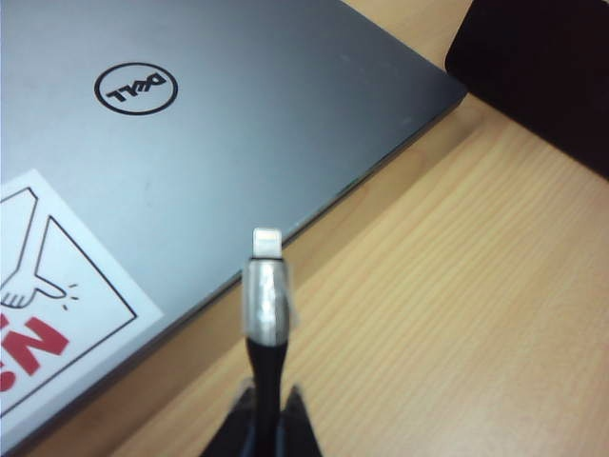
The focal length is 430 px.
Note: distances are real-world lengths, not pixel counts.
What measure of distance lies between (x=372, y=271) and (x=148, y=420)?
115 mm

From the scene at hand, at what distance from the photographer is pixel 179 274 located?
6.84 inches

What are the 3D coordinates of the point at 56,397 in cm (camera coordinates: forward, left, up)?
(14.3, 8.4, -5.5)

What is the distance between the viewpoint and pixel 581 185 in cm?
27.2

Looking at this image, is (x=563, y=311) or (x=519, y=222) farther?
(x=519, y=222)

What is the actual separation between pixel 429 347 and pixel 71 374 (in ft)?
0.470

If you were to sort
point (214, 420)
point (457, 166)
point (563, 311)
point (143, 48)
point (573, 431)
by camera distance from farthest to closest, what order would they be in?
point (457, 166)
point (143, 48)
point (563, 311)
point (573, 431)
point (214, 420)

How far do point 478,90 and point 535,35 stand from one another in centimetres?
5.2

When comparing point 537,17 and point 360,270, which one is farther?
point 537,17

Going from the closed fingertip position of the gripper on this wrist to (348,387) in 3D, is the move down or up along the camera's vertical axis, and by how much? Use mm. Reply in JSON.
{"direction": "down", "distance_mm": 28}

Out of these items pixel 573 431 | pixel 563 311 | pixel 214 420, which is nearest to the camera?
pixel 214 420

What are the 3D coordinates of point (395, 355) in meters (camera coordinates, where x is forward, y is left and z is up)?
(0.191, -0.037, -0.056)

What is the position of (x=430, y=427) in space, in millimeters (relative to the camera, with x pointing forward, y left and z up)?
(178, -48, -81)

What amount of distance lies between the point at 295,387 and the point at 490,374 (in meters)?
0.088

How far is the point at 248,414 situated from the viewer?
0.084m

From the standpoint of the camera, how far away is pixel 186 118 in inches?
8.63

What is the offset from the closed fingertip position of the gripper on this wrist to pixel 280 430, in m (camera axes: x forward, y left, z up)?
(-0.015, -0.003, 0.001)

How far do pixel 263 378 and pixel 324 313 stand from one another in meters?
0.109

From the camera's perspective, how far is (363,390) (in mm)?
181

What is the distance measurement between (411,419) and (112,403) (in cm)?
11.7

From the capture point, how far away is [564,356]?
0.674ft

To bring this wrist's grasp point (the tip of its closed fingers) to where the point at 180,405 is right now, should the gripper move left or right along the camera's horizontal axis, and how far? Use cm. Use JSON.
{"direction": "left", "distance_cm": 4.1}

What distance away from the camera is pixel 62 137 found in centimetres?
20.0

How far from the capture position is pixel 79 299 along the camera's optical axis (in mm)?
161

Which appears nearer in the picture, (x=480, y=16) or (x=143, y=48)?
(x=143, y=48)

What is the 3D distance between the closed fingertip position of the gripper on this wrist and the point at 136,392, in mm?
95

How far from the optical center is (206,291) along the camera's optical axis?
6.77 inches
